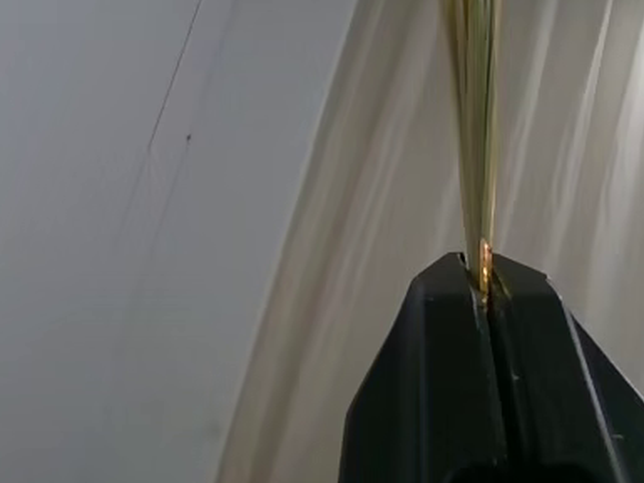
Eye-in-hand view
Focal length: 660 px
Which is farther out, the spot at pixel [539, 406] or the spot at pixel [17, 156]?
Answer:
The spot at pixel [17, 156].
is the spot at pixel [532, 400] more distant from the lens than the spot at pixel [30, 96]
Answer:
No.
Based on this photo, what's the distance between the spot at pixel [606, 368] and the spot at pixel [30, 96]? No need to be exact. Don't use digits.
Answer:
Ninety-eight centimetres.
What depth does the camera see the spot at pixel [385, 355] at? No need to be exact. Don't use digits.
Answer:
Seven centimetres.
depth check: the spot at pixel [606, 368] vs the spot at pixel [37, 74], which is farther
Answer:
The spot at pixel [37, 74].
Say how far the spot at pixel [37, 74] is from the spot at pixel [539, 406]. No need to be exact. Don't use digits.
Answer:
Ninety-eight centimetres.
